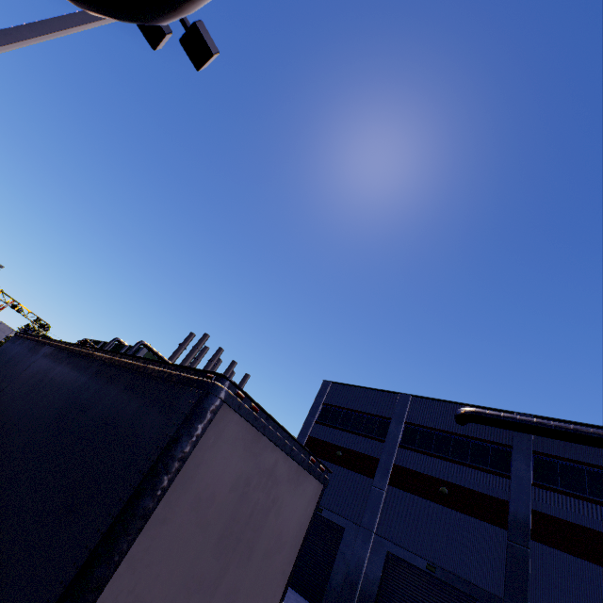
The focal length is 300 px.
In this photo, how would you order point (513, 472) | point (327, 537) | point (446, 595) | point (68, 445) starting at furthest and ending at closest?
point (327, 537) → point (513, 472) → point (446, 595) → point (68, 445)

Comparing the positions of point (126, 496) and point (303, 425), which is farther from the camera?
point (303, 425)

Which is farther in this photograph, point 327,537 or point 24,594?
point 327,537

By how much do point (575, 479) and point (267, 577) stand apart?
70.7 ft

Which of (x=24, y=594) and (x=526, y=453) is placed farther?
(x=526, y=453)

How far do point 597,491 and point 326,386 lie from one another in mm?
19265

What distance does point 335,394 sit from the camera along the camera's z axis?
28.9 m

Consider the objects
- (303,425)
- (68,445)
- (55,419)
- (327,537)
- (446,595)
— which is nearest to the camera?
(68,445)

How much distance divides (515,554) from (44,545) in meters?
21.6

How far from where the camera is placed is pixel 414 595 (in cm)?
1683

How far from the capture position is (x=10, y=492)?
3.71 m

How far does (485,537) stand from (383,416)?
31.1 ft

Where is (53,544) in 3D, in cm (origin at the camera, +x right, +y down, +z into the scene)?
(-222, 217, 269)

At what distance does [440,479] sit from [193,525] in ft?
72.0

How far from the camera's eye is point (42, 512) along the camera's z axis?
3.10 metres

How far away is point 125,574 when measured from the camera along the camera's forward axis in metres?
2.43

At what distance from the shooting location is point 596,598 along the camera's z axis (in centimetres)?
1362

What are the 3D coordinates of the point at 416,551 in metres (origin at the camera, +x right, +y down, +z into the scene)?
(6.83, 14.80, 17.84)

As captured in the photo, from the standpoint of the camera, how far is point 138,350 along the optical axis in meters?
58.5

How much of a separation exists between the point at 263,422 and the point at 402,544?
21.1 m

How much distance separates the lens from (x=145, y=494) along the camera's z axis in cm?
261

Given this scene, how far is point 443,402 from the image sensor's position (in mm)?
23266

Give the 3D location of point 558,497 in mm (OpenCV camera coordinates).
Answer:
(14064, 10709, 16516)
